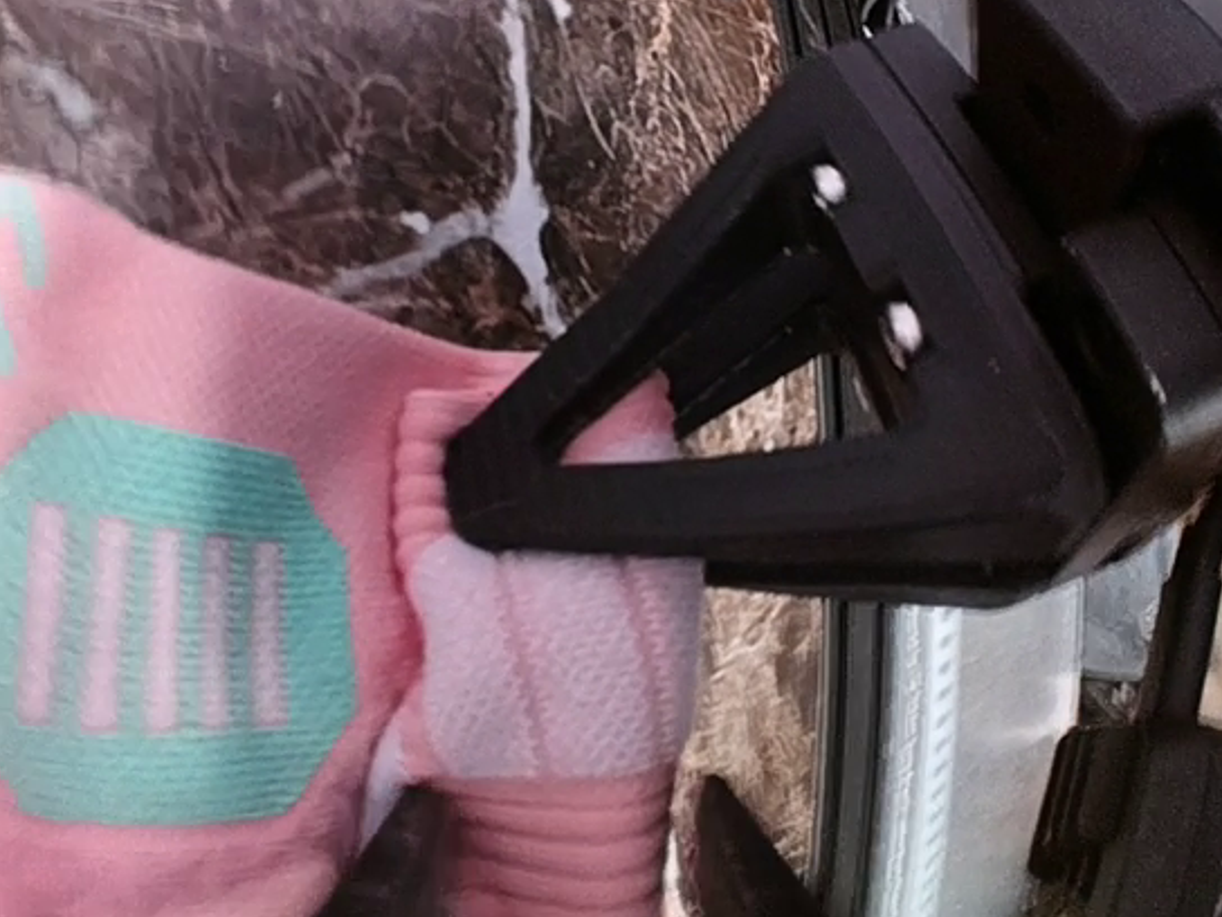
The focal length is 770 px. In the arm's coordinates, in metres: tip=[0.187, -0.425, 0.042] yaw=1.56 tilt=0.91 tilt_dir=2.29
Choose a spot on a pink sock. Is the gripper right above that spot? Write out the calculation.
Pink sock: at (185, 605)
Where the gripper would land: (565, 813)
Offset right in the picture: about -0.042 m
Offset up in the picture: about 0.030 m
Picture right, in the arm's axes = (cos(yaw), sin(yaw)) = (cos(1.56), sin(1.56)) = (0.011, 1.000)
Picture up, in the arm's axes = (-sin(yaw), cos(yaw)) = (-1.000, 0.011)
Move = offset right * picture right + offset up * picture up = -0.042 * (0.011, 1.000) + 0.030 * (-1.000, 0.011) = (-0.030, -0.042) m
Goal = tip + move = (0.187, -0.425) + (-0.030, -0.042) = (0.157, -0.467) m
Length of the move = sqrt((-0.030)^2 + (-0.042)^2) = 0.052 m
Lined up (within 0.02 m)? 0.052 >= 0.02, so no
